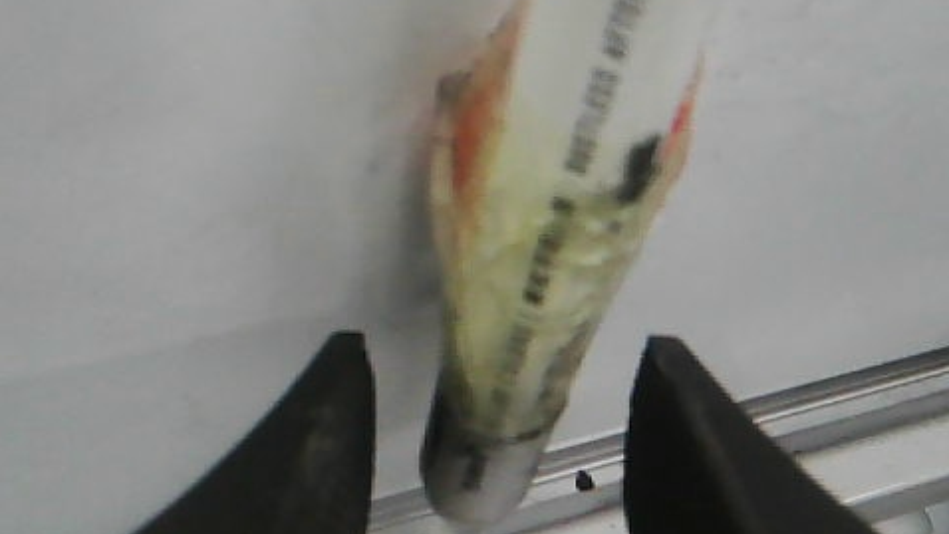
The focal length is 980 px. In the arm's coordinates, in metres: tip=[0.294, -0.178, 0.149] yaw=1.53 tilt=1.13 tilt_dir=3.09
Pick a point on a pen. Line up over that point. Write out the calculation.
Pen: at (616, 86)
Spot straight below the gripper: (503, 403)
Gap right in the picture ~ 0.005 m
Gap up in the picture ~ -0.002 m
Picture right, in the arm's axes = (cos(yaw), sin(yaw)) = (cos(1.53), sin(1.53)) = (0.041, 0.999)
Picture up, in the arm's axes = (-sin(yaw), cos(yaw)) = (-0.999, 0.041)
Move = gap right * picture right + gap up * picture up = 0.005 * (0.041, 0.999) + (-0.002) * (-0.999, 0.041) = (0.002, 0.005) m
Goal = tip + move = (0.294, -0.178) + (0.002, 0.005) = (0.296, -0.173) m
Distance to move = sqrt(0.002**2 + 0.005**2) = 0.005 m
Lined up before moving (within 0.02 m)? 0.005 < 0.02, so yes
